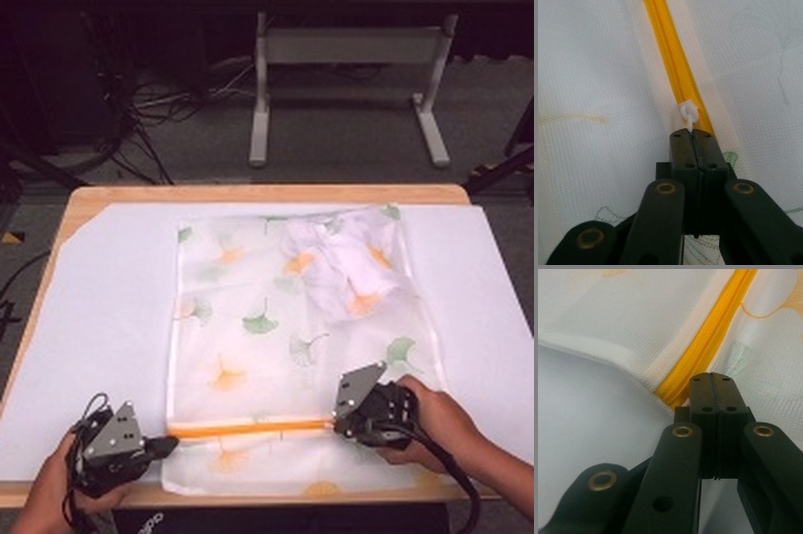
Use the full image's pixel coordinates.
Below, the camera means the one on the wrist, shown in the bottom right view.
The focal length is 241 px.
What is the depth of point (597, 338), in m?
0.125
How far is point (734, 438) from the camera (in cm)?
8.0
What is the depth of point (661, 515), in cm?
4.6
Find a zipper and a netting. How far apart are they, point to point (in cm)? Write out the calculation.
Zipper: pixel (711, 337), depth ≈ 11.6 cm
Netting: pixel (802, 379), depth ≈ 10.6 cm
Gap in the image plane ≈ 4.5 cm
Depth gap = 11.6 - 10.6 = 1.0 cm
Straight-line distance = √(gap in the image plane² + depth gap²) = √(4.5² + 1.0²) = 4.6 cm
